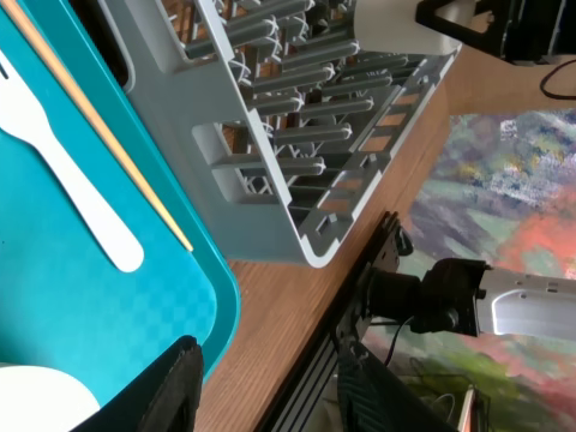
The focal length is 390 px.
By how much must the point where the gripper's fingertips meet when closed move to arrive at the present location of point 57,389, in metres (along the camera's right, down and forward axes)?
(-0.112, 0.054, 0.097)

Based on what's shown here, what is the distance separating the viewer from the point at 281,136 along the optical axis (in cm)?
37.4

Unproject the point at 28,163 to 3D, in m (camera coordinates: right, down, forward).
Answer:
(-0.149, -0.030, 0.216)

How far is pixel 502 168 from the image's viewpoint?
952 mm

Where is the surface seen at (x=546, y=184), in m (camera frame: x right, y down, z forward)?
(0.595, -0.073, 0.918)

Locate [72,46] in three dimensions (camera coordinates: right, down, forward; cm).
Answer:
(-12.8, -10.1, 22.4)

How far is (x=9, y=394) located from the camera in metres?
0.175

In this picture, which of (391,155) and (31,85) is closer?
(31,85)

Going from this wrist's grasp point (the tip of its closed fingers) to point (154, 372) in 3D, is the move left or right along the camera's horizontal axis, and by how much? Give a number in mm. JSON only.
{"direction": "left", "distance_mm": 20}

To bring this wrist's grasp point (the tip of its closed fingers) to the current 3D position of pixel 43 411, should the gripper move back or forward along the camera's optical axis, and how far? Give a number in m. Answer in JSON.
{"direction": "forward", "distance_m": 0.093}

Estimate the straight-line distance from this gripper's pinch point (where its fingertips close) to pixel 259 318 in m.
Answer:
0.315

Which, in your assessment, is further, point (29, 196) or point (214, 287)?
point (214, 287)

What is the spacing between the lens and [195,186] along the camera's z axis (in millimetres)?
284

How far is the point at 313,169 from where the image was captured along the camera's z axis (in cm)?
30.0

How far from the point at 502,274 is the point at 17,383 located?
1.495 ft

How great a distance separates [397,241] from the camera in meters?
0.635

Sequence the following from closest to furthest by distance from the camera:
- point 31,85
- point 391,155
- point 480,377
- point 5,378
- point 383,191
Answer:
1. point 5,378
2. point 31,85
3. point 391,155
4. point 383,191
5. point 480,377

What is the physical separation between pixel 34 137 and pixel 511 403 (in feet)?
5.414

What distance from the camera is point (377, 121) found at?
1.479 ft

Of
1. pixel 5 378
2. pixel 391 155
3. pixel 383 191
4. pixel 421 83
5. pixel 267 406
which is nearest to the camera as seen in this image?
pixel 5 378

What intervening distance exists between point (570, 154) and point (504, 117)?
15.5cm

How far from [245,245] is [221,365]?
13.2 centimetres

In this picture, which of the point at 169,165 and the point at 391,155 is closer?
the point at 169,165

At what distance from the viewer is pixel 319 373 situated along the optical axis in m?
0.472

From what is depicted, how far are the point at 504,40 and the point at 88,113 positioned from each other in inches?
11.26

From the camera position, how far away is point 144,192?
277mm

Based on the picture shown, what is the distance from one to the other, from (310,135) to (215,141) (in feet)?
0.425
